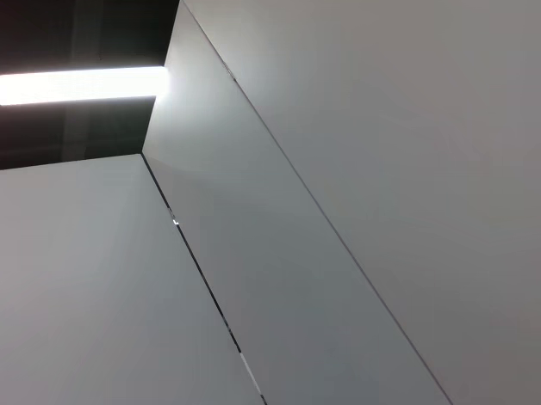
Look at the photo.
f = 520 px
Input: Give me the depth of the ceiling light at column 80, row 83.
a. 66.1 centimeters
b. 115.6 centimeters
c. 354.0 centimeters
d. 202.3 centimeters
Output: b. 115.6 centimeters
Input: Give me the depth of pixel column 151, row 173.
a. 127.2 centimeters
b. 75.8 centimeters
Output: a. 127.2 centimeters
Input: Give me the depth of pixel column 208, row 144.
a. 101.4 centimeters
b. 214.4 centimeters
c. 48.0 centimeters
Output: a. 101.4 centimeters
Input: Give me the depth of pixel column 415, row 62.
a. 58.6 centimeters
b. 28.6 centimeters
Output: a. 58.6 centimeters
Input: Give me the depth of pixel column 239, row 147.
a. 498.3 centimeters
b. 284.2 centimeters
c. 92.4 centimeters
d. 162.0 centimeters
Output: c. 92.4 centimeters
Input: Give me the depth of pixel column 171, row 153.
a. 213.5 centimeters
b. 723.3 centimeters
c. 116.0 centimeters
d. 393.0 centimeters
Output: c. 116.0 centimeters
